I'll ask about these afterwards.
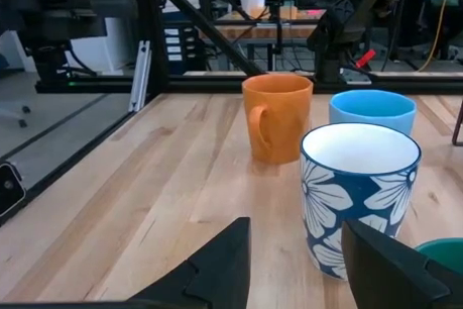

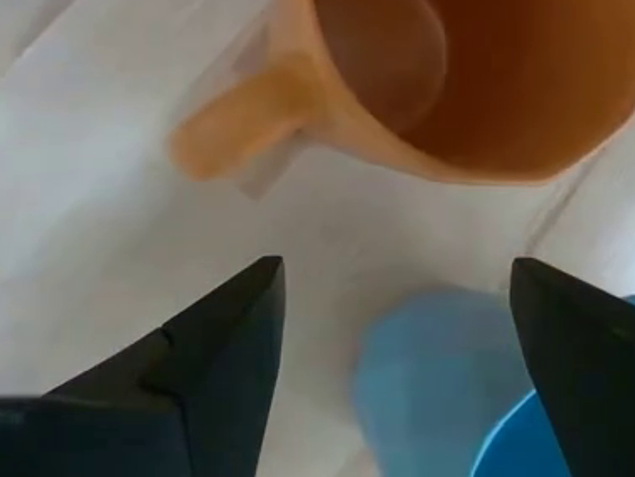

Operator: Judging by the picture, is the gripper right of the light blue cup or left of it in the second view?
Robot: left
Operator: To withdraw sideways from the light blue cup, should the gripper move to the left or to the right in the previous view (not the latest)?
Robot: left
